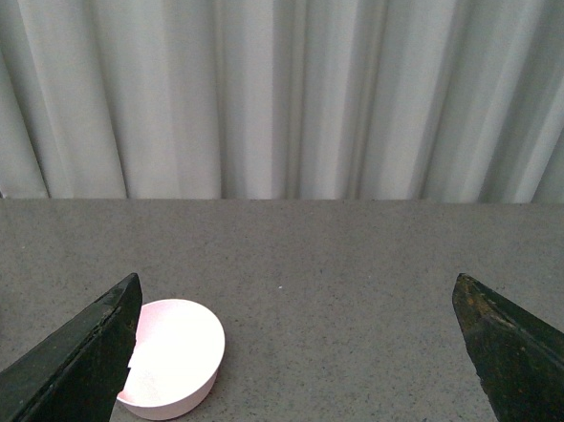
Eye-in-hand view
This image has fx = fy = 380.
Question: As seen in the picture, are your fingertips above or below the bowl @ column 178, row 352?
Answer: The fingertips appear above the bowl @ column 178, row 352 in the picture.

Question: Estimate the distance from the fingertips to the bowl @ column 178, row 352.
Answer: It's 0.363 m.

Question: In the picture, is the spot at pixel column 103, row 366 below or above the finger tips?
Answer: In the picture, the spot at pixel column 103, row 366 is below the finger tips.

